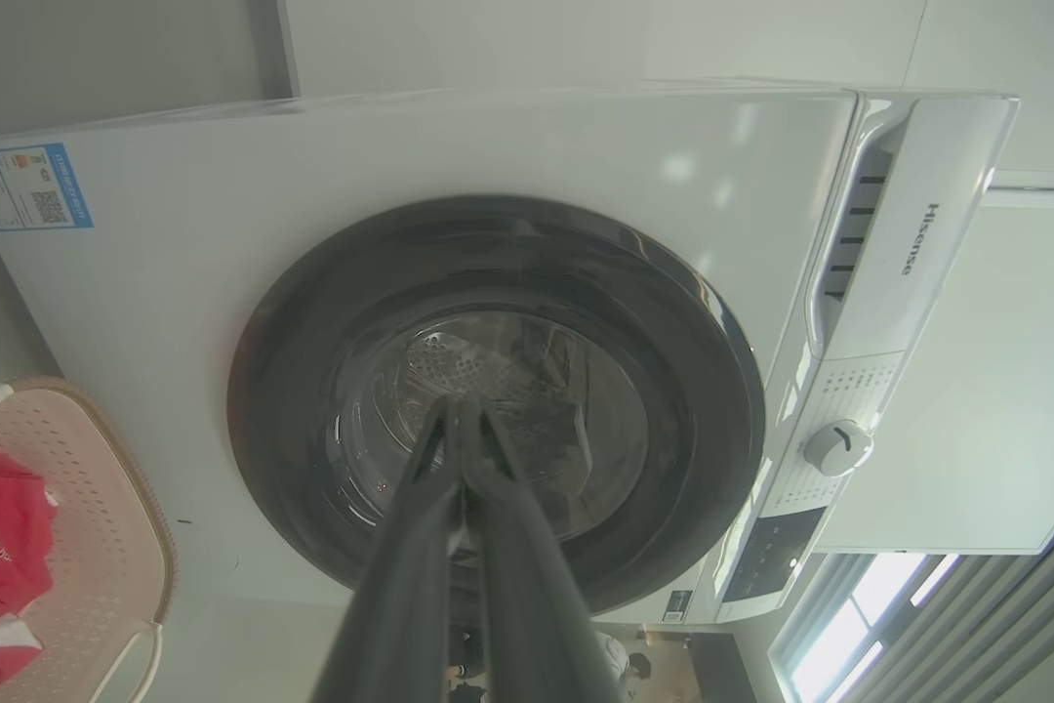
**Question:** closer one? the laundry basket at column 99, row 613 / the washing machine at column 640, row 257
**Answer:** The washing machine.

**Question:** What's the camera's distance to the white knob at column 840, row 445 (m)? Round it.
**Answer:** 0.46 meters.

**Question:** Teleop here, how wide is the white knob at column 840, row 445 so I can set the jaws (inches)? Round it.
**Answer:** 2 inches.

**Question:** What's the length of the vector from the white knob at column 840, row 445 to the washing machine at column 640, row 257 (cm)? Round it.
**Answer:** 31 centimeters.

